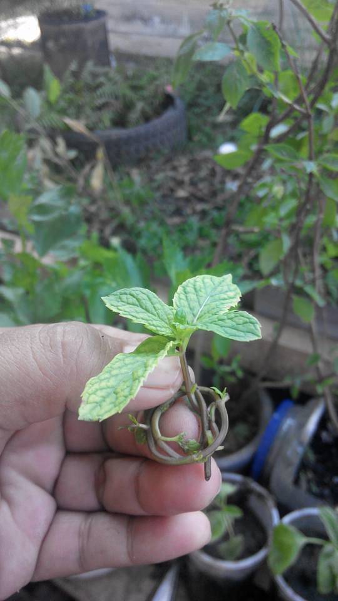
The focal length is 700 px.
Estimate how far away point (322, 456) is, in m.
0.866
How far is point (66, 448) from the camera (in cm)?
67.8
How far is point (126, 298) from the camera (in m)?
0.483
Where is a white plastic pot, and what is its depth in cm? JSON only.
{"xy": [253, 561], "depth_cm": 77.8}
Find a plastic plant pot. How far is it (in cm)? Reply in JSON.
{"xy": [288, 452], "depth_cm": 84.7}
